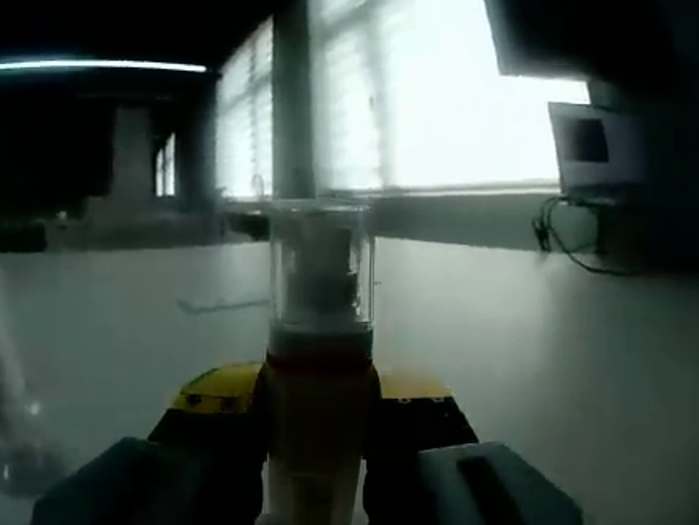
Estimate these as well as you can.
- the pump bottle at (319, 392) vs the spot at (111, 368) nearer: the pump bottle at (319, 392)
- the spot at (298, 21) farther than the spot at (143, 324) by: 1955 mm
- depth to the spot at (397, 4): 1489 mm
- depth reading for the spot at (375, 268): 649 mm
